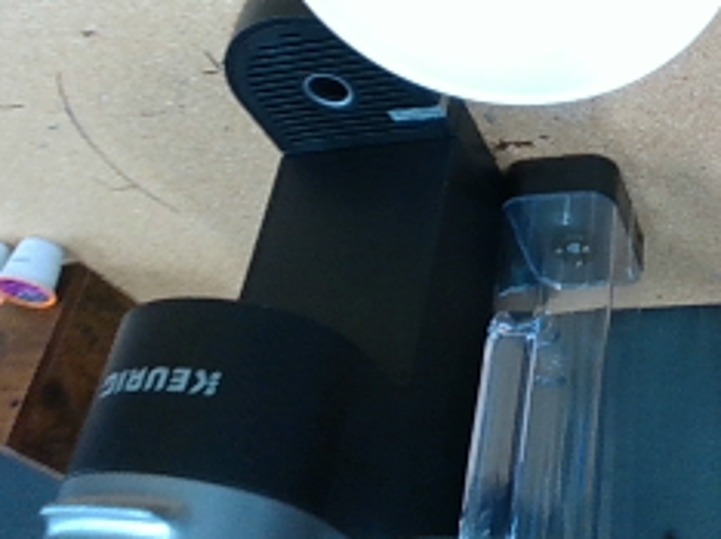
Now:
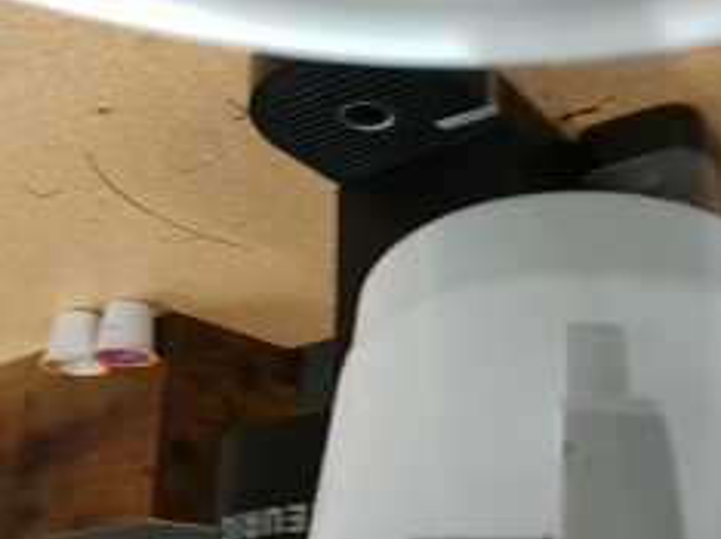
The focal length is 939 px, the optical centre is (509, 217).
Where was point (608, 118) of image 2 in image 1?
[538, 156]
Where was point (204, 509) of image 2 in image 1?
[59, 457]
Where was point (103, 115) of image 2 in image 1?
[86, 38]
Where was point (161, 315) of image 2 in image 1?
[69, 264]
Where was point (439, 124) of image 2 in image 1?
[390, 114]
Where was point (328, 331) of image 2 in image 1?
hidden
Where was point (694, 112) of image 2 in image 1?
[615, 168]
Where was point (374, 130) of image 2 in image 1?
[331, 106]
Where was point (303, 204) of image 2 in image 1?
[242, 177]
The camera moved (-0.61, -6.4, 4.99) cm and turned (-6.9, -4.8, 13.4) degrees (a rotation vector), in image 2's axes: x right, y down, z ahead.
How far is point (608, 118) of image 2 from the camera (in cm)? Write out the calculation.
Same point in image 1: (538, 156)
Lens distortion: small
Corrected for the turn = (538, 156) rotated by (6.9, 4.8, -13.4) degrees = (589, 27)
Shift in y = 27 - 118 = -91 px
Pixels from centre = 27 - 217 = -190 px
Depth = (focal length * move down - pixels from centre * move ahead) / shift = (939 * (-6.4) - (-190) * 4.99) / (-91) = (-6009.6 - (-948.1)) / (-91) = -5061.5 / (-91) = 55.6 cm
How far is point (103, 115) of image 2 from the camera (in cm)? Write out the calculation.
Same point in image 1: (86, 38)
Lens distortion: small
Corrected for the turn = (86, 38) rotated by (6.9, 4.8, -13.4) degrees = (126, 21)
Shift in y = 21 - 115 = -94 px
Pixels from centre = 21 - 217 = -196 px
Depth = (focal length * move down - pixels from centre * move ahead) / shift = (939 * (-6.4) - (-196) * 4.99) / (-94) = (-6009.6 - (-978.04)) / (-94) = -5031.56 / (-94) = 53.5 cm
